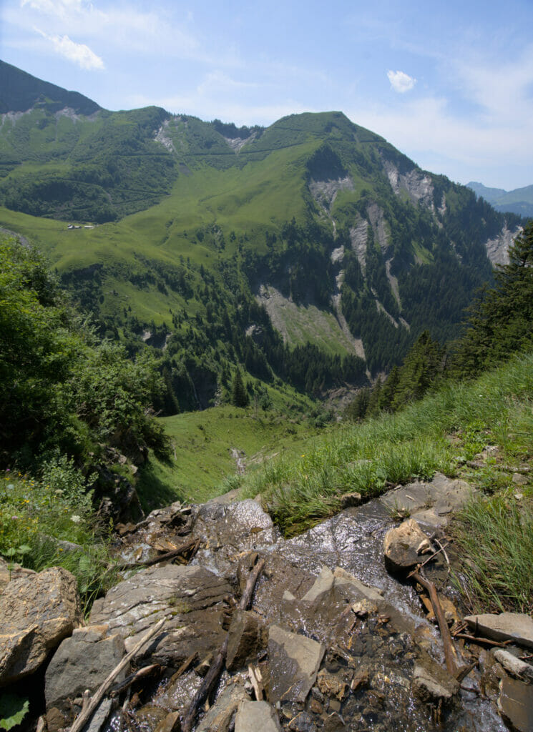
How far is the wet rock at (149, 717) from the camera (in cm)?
320.9
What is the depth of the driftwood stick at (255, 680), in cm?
335.2
